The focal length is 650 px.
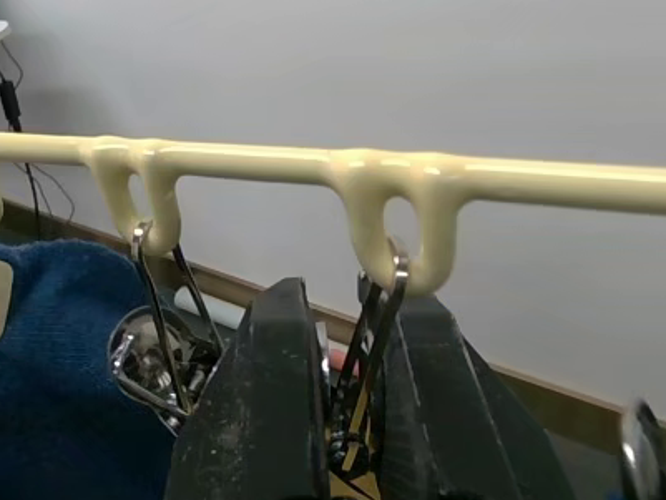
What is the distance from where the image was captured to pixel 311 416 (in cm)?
6.7

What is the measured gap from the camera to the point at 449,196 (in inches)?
2.89

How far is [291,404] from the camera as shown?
68 millimetres

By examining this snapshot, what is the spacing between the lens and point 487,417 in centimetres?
6.9

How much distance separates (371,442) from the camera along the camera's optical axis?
8.7 cm

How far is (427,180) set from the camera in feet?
0.238

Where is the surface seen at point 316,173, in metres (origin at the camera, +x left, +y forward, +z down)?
(0.002, 0.078, -0.009)

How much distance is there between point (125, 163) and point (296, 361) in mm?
37

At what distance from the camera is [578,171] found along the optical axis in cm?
6.4

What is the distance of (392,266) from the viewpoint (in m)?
0.081

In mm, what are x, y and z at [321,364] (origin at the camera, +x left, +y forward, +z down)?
(1, 76, 13)

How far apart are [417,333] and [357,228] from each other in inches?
0.56

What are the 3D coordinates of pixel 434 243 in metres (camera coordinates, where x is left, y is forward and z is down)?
(-0.012, 0.078, -0.001)

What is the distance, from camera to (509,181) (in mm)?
69
